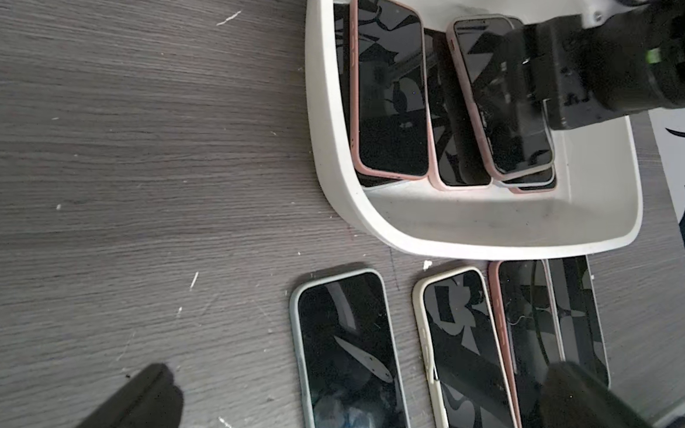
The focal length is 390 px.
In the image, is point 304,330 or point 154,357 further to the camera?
point 304,330

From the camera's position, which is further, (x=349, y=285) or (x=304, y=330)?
(x=349, y=285)

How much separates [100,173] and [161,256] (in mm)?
56

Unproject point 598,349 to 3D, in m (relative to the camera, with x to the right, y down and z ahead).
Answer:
(0.269, 0.131, 0.423)

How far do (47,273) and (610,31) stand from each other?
340 mm

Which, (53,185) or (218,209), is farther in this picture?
(218,209)

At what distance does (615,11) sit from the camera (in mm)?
226

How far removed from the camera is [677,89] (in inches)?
7.95

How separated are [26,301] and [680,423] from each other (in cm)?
65.1

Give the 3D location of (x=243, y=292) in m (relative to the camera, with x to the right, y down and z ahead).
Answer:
(-0.062, 0.045, 0.258)

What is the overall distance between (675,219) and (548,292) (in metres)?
0.362

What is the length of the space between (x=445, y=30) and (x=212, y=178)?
272 mm

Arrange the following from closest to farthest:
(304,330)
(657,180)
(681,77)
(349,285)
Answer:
(681,77) < (304,330) < (349,285) < (657,180)

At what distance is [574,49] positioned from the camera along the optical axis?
0.236 metres

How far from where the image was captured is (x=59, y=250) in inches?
8.42

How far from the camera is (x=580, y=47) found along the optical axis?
237mm

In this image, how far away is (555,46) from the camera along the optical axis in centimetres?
23.4

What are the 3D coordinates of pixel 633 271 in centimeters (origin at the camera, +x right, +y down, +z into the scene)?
(36.8, 6.6, 49.6)

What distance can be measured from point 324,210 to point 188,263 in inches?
3.88

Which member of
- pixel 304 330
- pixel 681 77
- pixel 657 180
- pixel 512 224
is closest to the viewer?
pixel 681 77

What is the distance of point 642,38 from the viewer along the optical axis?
205 millimetres

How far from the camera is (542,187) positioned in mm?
409

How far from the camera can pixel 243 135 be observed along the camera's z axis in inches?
10.64
